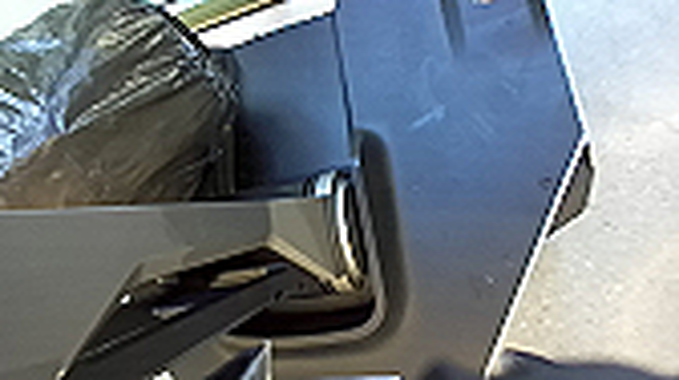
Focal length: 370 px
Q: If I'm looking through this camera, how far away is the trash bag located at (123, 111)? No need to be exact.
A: 0.30m
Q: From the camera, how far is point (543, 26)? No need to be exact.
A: 0.38m
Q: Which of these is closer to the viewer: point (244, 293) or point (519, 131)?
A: point (244, 293)
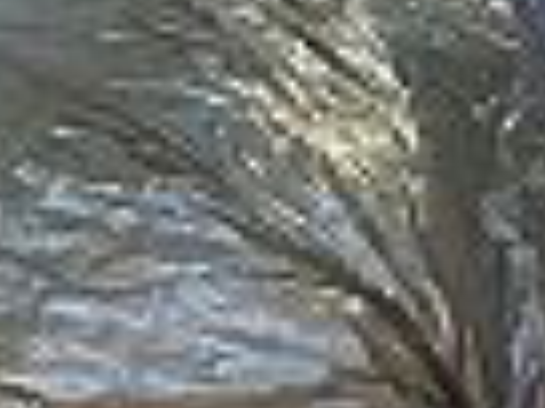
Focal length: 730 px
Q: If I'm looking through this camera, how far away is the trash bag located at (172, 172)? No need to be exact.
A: 0.14m
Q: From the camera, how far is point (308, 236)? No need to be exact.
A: 0.13m
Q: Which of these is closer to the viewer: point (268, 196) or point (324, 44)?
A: point (268, 196)
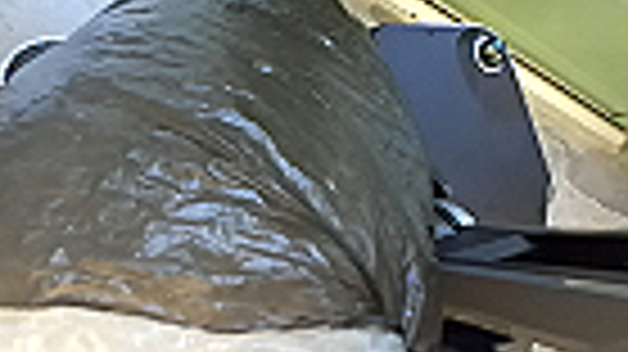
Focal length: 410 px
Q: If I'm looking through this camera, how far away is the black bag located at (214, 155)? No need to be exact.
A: 0.13m
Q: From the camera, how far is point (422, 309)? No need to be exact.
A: 0.14m
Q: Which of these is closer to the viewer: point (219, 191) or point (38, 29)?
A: point (219, 191)
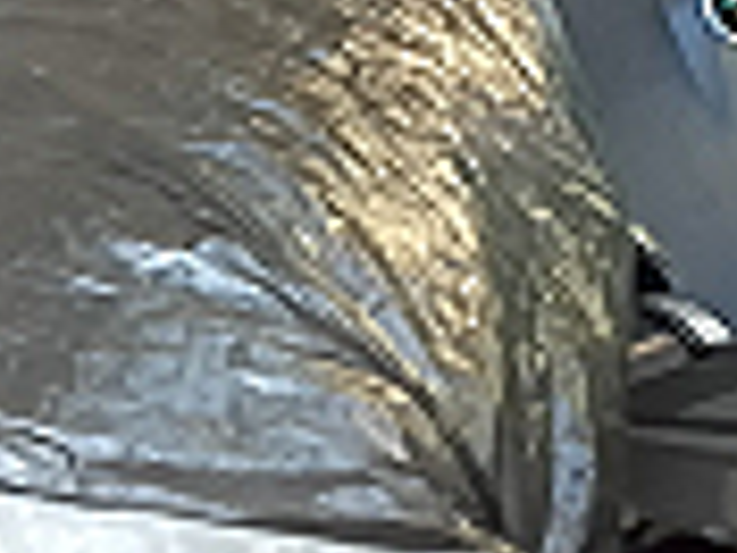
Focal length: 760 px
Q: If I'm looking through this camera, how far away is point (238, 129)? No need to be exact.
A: 0.14m
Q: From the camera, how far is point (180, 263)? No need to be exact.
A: 0.13m
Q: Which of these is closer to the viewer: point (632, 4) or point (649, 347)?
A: point (649, 347)
